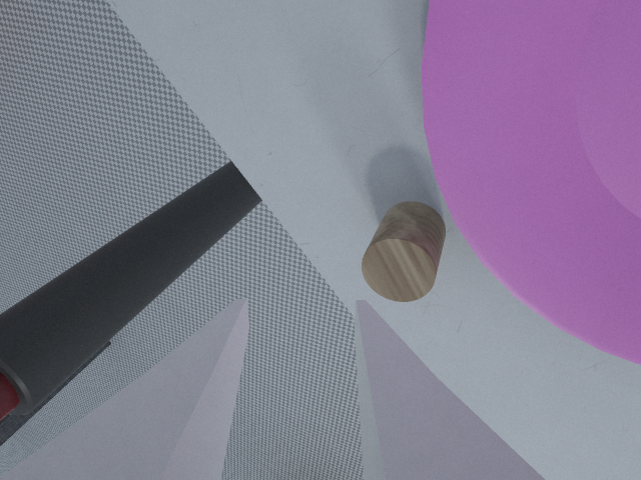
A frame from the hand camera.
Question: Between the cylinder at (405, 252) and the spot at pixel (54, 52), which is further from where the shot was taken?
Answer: spot at pixel (54, 52)

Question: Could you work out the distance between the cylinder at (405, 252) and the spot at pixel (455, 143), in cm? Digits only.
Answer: 4.5

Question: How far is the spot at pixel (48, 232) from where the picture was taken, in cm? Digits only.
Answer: 167.9

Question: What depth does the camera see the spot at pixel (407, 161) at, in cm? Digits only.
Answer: 19.3

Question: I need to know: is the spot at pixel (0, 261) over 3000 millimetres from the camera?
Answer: No

